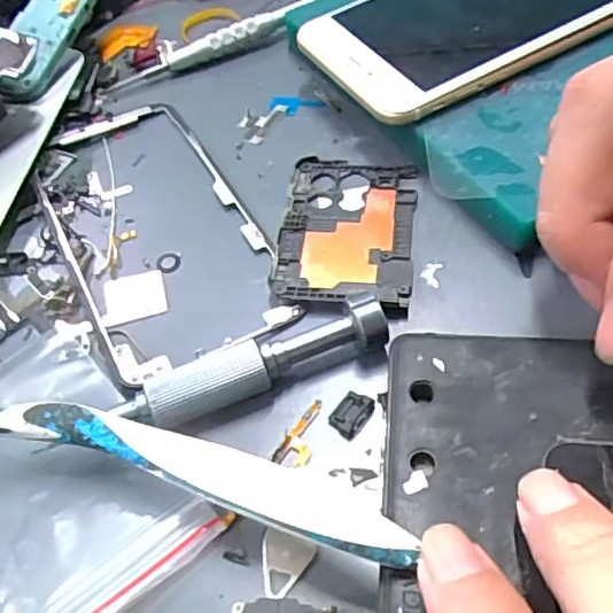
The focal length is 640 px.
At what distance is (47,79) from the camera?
28.6 centimetres

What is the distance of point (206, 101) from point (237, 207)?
73 mm

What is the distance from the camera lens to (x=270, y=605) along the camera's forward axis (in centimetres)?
15.7

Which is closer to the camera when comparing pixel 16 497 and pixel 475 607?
pixel 475 607

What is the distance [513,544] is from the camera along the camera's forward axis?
0.148m

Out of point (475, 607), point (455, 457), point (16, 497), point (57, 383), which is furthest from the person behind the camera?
point (57, 383)

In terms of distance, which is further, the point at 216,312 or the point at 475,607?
the point at 216,312

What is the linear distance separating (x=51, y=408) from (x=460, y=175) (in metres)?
0.150

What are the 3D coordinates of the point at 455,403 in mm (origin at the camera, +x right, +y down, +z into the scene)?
(39, 26, 171)

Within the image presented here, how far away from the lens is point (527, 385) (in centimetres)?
17.2

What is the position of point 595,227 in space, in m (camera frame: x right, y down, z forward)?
(0.070, -0.019, 0.156)

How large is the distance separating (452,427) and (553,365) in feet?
0.112

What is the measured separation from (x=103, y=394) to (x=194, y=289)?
0.158ft

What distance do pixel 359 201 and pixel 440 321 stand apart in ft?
0.195

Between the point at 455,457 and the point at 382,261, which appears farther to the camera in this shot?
the point at 382,261

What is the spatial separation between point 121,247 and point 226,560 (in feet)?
0.405

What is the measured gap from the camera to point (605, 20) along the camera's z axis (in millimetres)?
255

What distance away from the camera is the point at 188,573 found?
0.166m

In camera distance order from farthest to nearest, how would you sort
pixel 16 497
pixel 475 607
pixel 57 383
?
pixel 57 383 → pixel 16 497 → pixel 475 607

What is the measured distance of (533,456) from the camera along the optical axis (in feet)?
0.523

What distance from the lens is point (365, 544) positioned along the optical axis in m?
0.143

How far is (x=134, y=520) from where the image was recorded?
0.175 metres

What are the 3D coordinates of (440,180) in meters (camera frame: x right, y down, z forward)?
(0.046, -0.043, 0.221)
